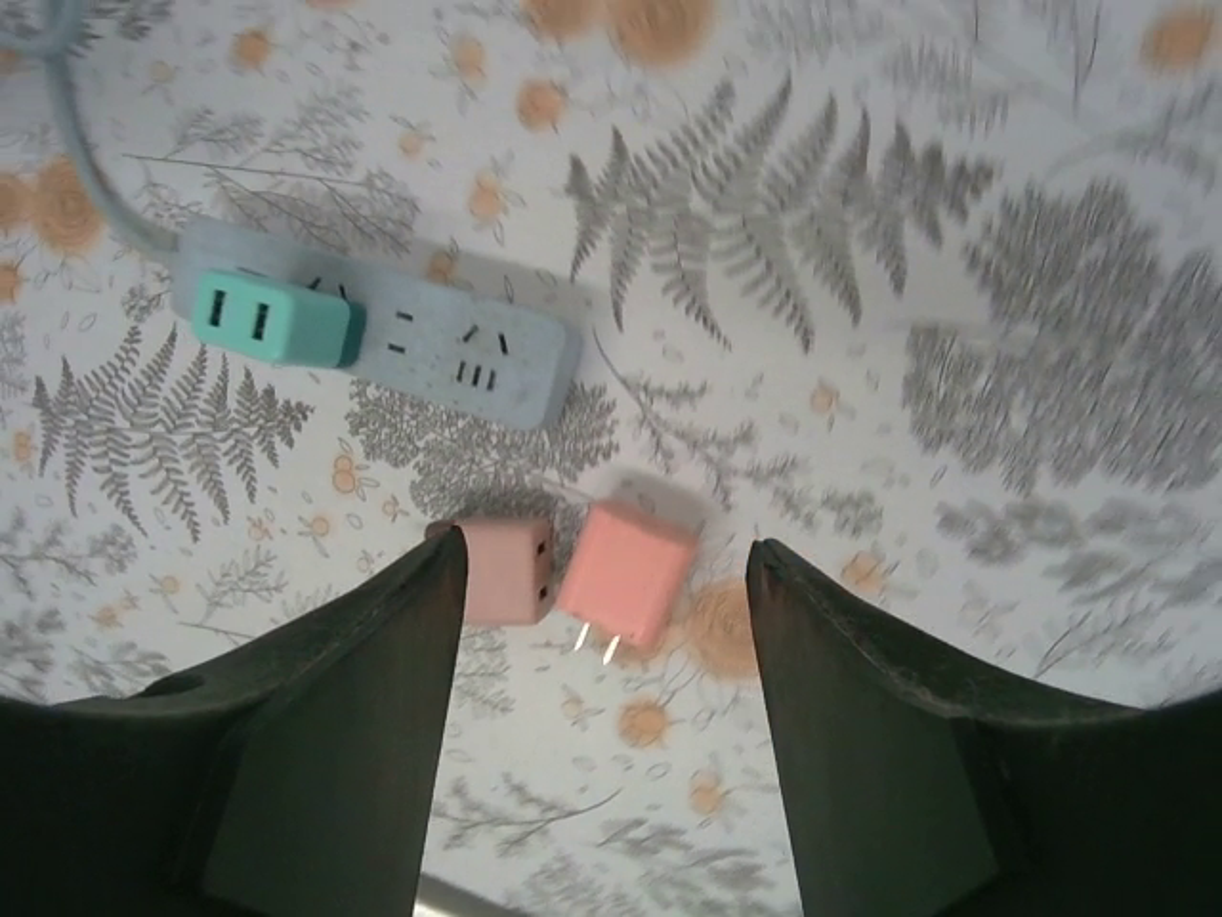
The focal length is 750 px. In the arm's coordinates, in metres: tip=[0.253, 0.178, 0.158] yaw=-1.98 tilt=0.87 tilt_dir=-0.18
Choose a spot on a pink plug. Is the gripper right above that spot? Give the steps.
Pink plug: pixel (634, 558)
Where the gripper would land: (708, 494)
Error right in the picture: about -0.023 m
Error up in the picture: about -0.022 m
Picture right, in the arm's axes = (cos(yaw), sin(yaw)) = (cos(-1.98), sin(-1.98)) = (-0.398, -0.917)
Picture up, in the arm's axes = (-sin(yaw), cos(yaw)) = (0.917, -0.398)
Move = error right * picture right + error up * picture up = -0.023 * (-0.398, -0.917) + (-0.022) * (0.917, -0.398) = (-0.011, 0.030) m
New position = tip + move = (0.253, 0.178) + (-0.011, 0.030) = (0.242, 0.208) m
Distance to move = sqrt((-0.011)^2 + 0.030^2) = 0.032 m
Lined up (within 0.02 m)? 0.032 >= 0.02, so no
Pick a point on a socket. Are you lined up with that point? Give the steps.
Socket: pixel (493, 362)
Where the gripper would land: (708, 494)
Error right in the picture: about -0.077 m
Error up in the picture: about 0.049 m
Picture right, in the arm's axes = (cos(yaw), sin(yaw)) = (cos(-1.98), sin(-1.98)) = (-0.398, -0.917)
Picture up, in the arm's axes = (-sin(yaw), cos(yaw)) = (0.917, -0.398)
Move = error right * picture right + error up * picture up = -0.077 * (-0.398, -0.917) + 0.049 * (0.917, -0.398) = (0.076, 0.051) m
New position = tip + move = (0.253, 0.178) + (0.076, 0.051) = (0.329, 0.229) m
Distance to move = sqrt(0.076^2 + 0.051^2) = 0.092 m
Lined up (within 0.02 m)? 0.092 >= 0.02, so no
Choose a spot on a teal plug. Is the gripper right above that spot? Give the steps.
Teal plug: pixel (264, 319)
Where the gripper would land: (708, 494)
Error right in the picture: about -0.142 m
Error up in the picture: about 0.061 m
Picture right, in the arm's axes = (cos(yaw), sin(yaw)) = (cos(-1.98), sin(-1.98)) = (-0.398, -0.917)
Picture up, in the arm's axes = (-sin(yaw), cos(yaw)) = (0.917, -0.398)
Move = error right * picture right + error up * picture up = -0.142 * (-0.398, -0.917) + 0.061 * (0.917, -0.398) = (0.112, 0.106) m
New position = tip + move = (0.253, 0.178) + (0.112, 0.106) = (0.365, 0.284) m
Distance to move = sqrt(0.112^2 + 0.106^2) = 0.154 m
Lined up (within 0.02 m)? 0.154 >= 0.02, so no
